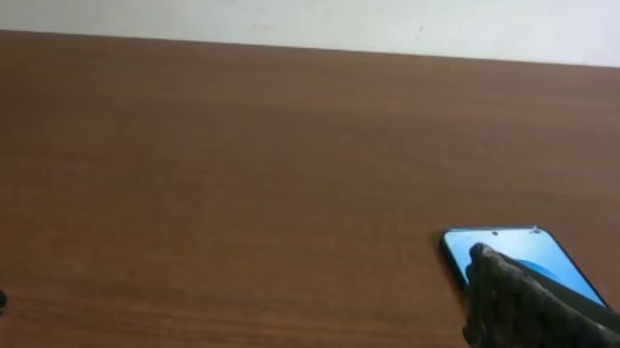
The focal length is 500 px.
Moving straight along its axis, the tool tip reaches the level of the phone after 18 cm.
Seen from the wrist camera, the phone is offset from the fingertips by 19 cm to the right.
